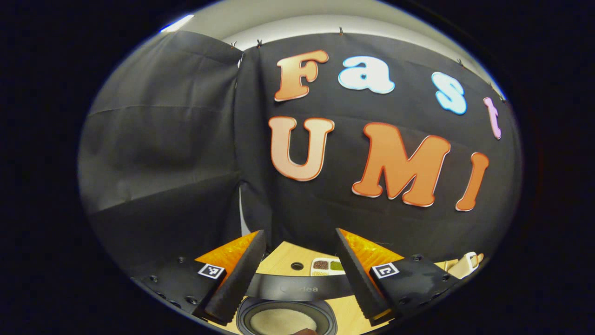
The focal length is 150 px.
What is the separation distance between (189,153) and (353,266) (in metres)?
0.70

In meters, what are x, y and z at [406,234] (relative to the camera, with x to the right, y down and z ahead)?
(0.467, 0.315, 0.448)

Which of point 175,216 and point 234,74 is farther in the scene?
point 234,74

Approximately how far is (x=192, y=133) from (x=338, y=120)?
626mm

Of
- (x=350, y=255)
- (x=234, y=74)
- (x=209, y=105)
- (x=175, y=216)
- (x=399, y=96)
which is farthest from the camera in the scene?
(x=234, y=74)

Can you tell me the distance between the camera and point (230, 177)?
767 mm

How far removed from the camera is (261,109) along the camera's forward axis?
0.73m

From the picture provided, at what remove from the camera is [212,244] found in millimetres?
701

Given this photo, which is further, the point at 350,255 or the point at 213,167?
the point at 213,167

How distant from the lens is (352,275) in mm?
76

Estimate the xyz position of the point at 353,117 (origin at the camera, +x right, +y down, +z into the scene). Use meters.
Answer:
(0.209, -0.224, 0.498)

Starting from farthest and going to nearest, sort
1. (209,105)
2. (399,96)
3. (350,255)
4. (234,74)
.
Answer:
1. (234,74)
2. (209,105)
3. (399,96)
4. (350,255)

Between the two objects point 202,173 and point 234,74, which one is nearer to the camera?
point 202,173

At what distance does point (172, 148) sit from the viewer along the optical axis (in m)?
0.44

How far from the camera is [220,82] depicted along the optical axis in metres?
0.61

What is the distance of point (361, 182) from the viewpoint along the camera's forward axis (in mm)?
519

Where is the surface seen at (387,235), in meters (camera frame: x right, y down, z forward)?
(0.388, 0.321, 0.498)

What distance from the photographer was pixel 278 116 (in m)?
0.67

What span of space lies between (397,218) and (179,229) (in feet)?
3.15

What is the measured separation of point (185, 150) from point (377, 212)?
85.0cm

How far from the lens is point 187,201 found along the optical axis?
1.692ft

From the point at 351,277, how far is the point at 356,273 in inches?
0.50

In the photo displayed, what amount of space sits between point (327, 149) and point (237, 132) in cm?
52.6
